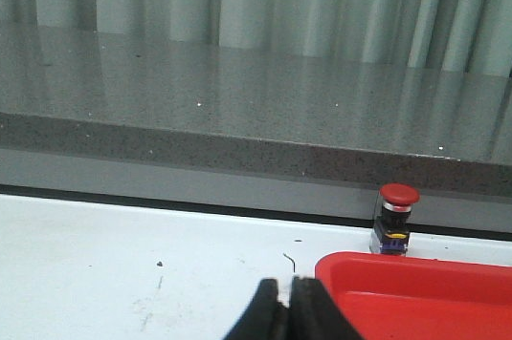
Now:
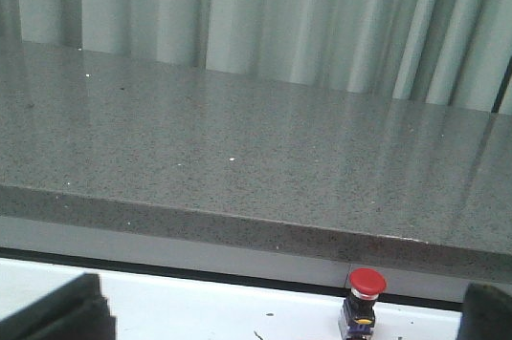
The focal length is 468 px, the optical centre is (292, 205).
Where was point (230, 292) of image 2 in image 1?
[255, 223]
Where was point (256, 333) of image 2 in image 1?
[285, 255]
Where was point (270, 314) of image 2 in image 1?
[298, 240]
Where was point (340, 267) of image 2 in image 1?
[367, 198]
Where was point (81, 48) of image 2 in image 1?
[96, 30]
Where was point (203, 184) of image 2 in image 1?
[224, 117]
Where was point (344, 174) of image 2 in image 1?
[366, 113]
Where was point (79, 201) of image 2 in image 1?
[100, 128]
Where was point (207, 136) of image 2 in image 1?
[224, 87]
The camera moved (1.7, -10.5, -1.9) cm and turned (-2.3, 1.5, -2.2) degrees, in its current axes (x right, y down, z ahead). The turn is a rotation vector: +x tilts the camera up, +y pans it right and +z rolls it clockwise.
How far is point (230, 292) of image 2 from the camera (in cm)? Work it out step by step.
Same point in image 1: (255, 223)
Lens distortion: small
Without the rotation = (255, 223) rotated by (2.3, -1.5, 2.2) degrees = (242, 203)
Parallax in y = 203 - 292 = -89 px
Pixels from centre = 203 - 205 = -2 px
Depth = (focal length × move down - pixels from centre × move ahead) / parallax = (468 × (-10.5) - (-2) × (-1.9)) / (-89) = (-4914 - 3.8) / (-89) = -4917.8 / (-89) = 55.3 cm
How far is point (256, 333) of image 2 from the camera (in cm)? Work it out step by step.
Same point in image 1: (285, 255)
Lens distortion: small
Without the rotation = (285, 255) rotated by (2.3, -1.5, 2.2) degrees = (271, 236)
Parallax in y = 236 - 333 = -97 px
Pixels from centre = 236 - 205 = 31 px
Depth = (focal length × move down - pixels from centre × move ahead) / parallax = (468 × (-10.5) - 31 × (-1.9)) / (-97) = (-4914 - (-58.9)) / (-97) = -4855.1 / (-97) = 50.1 cm
